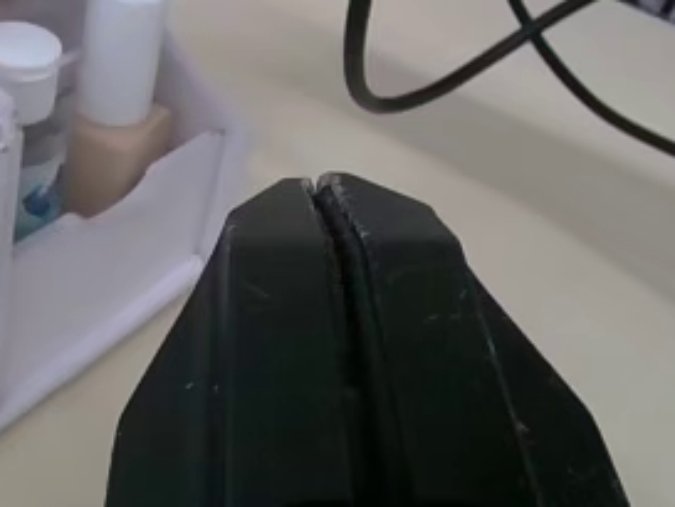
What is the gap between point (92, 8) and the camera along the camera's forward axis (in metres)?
0.272

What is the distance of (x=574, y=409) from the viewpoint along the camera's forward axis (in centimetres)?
7.0

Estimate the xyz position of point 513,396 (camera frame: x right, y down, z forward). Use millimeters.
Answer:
(12, 9, 69)

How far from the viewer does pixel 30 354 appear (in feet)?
0.950

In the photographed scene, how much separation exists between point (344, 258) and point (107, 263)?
238mm

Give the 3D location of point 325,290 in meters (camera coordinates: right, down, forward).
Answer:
(-0.001, 0.003, 0.074)

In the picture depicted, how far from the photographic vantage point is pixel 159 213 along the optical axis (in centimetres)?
31.8

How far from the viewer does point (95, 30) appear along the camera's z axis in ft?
0.904

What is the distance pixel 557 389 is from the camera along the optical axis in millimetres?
71

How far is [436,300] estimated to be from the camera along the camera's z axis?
0.241 feet

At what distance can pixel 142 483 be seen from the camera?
0.062 m

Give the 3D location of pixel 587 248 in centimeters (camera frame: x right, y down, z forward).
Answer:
(11.0, -0.4, 45.2)

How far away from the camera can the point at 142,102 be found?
0.986ft
